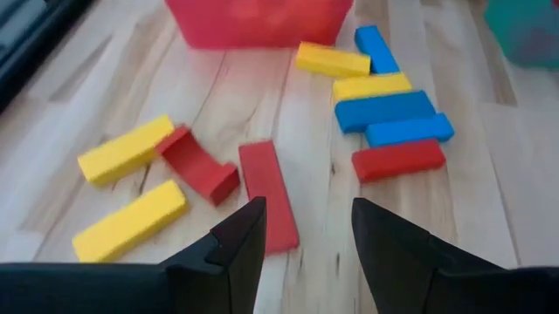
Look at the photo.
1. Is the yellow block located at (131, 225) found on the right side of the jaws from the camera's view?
No
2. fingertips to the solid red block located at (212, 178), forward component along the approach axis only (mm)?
90
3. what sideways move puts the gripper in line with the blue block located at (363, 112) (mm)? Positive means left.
-64
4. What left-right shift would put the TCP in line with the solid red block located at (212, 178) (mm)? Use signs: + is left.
60
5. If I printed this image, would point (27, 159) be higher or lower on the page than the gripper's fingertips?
Higher
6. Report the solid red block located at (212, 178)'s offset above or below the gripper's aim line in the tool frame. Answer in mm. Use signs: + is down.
27
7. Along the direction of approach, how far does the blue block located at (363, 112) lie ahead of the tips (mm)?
162
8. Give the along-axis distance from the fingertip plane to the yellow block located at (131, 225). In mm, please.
72
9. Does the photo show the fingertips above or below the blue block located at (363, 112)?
Below
